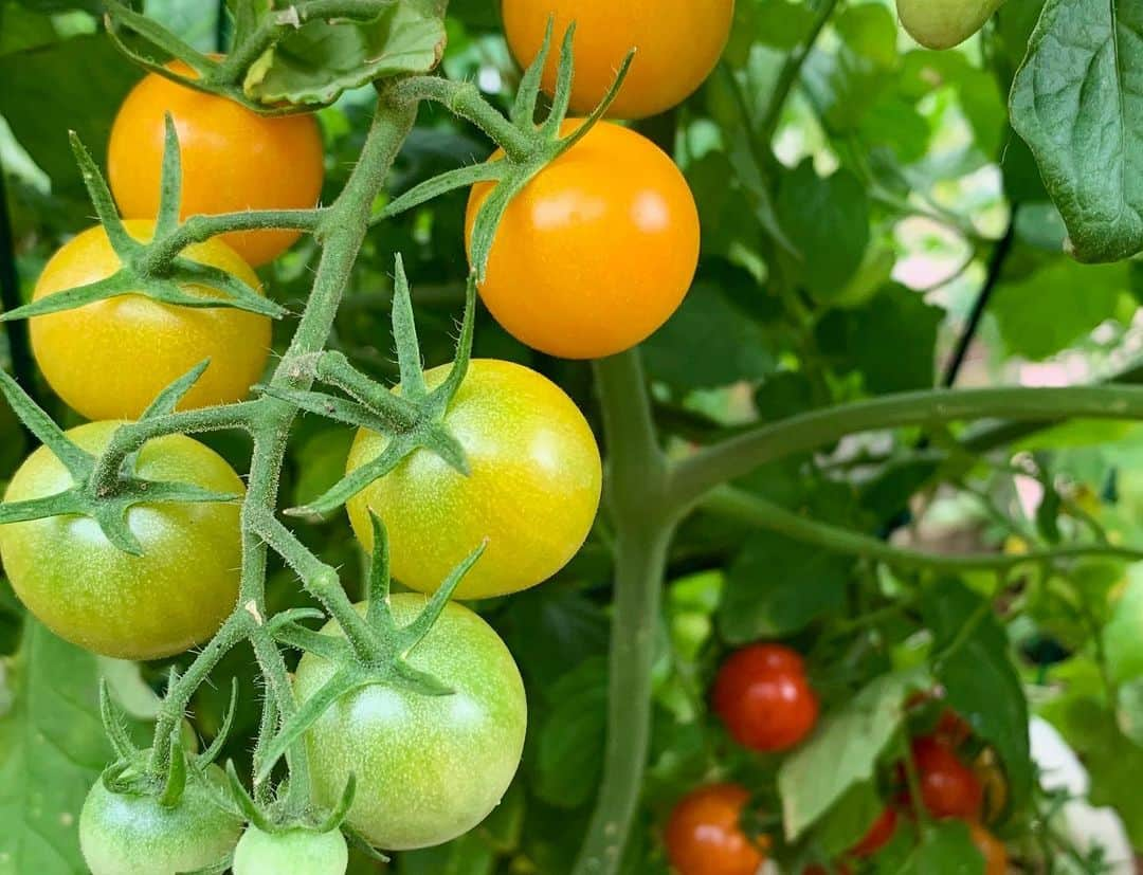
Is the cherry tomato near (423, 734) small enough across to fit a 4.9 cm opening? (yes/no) Yes.
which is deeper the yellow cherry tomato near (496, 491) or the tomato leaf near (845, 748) tomato leaf
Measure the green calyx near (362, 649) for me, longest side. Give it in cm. 3.6
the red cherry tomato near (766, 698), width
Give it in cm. 2.7
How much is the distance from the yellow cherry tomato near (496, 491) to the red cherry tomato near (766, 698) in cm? 22.6
